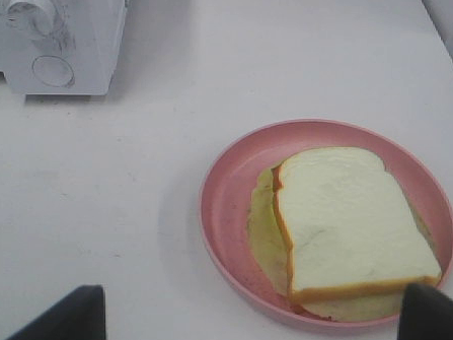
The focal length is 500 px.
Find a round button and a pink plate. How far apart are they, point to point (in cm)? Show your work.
Round button: at (53, 71), depth ≈ 48.1 cm
Pink plate: at (230, 181), depth ≈ 45.1 cm
Offset across the image ≈ 19.8 cm
Depth offset = 48.1 - 45.1 = 3.0 cm
Total distance = √(offset across the image² + depth offset²) = √(19.8² + 3.0²) = 20.0 cm
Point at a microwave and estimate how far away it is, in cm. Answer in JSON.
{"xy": [44, 25], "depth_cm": 42.5}
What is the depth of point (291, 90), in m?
0.56
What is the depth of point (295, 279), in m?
0.35
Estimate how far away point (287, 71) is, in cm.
57.6
